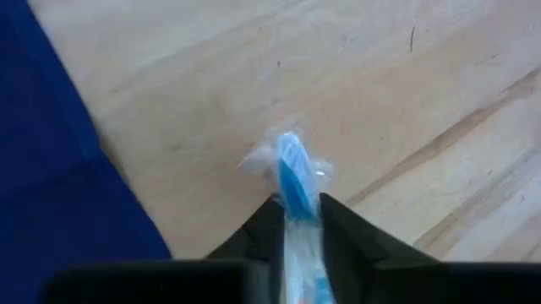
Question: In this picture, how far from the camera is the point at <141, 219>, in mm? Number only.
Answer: 102

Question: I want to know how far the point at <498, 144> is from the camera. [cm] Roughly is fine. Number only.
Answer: 17

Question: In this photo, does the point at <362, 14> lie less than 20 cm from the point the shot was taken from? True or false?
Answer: true

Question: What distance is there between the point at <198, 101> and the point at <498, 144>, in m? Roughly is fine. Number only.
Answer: 0.18

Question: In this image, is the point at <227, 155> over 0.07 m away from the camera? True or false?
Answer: true

